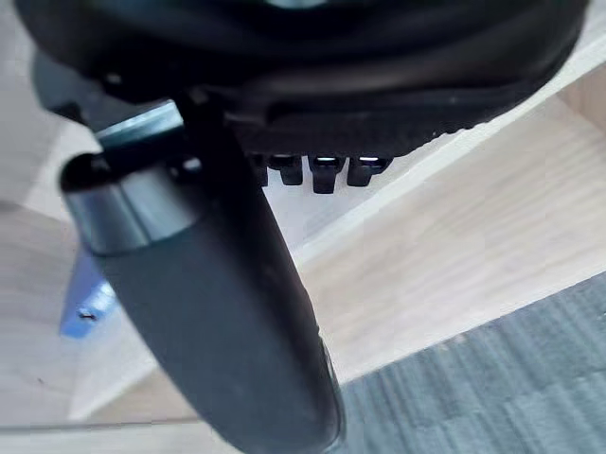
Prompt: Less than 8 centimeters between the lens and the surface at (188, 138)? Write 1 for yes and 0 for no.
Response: 1

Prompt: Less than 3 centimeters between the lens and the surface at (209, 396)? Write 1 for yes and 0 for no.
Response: 0

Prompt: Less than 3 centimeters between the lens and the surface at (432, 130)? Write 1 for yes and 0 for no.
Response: 0

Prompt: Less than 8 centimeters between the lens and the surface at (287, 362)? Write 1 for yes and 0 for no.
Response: 1

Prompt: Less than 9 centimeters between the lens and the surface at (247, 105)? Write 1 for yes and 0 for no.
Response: 1

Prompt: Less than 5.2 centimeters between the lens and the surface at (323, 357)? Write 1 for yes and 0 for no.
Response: 0

